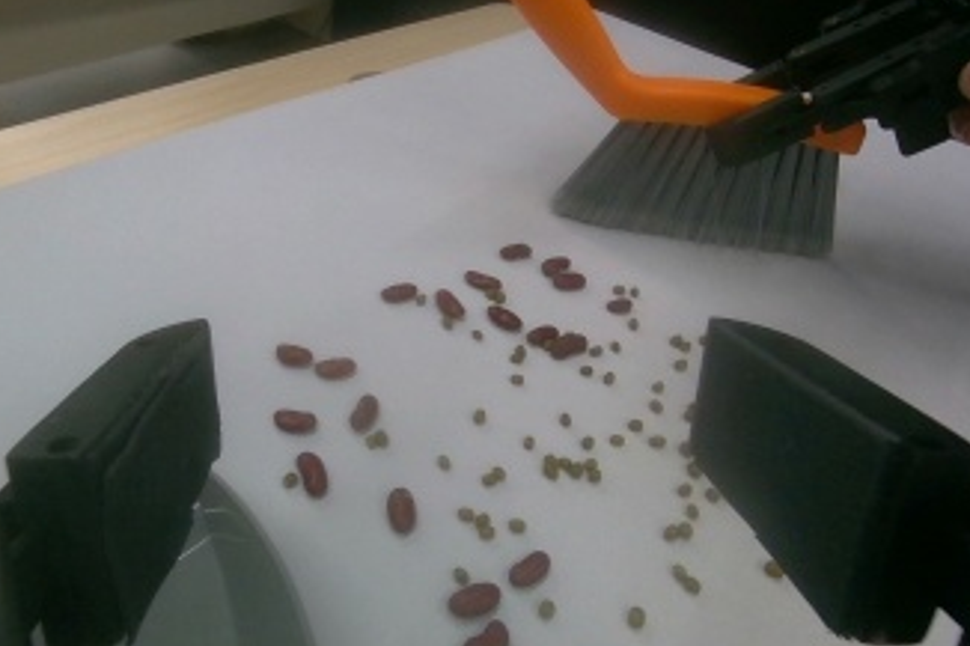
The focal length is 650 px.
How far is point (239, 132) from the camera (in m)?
0.38
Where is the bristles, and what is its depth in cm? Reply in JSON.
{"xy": [706, 189], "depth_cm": 35.6}
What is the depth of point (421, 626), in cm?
18.4
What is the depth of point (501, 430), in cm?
23.7
